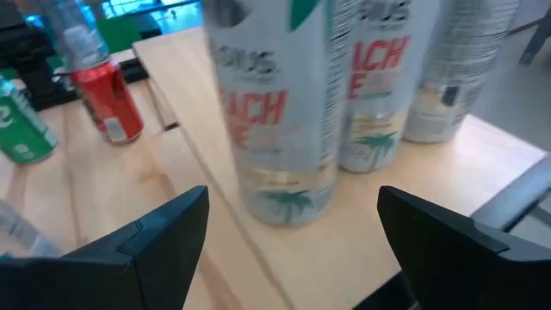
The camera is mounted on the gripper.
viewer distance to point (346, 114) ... 14.9cm.
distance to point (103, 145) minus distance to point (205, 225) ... 34.3cm.
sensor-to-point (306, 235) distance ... 15.0cm.
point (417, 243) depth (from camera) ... 8.3cm.
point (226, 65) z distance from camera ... 9.6cm.
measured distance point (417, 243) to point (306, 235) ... 7.3cm.
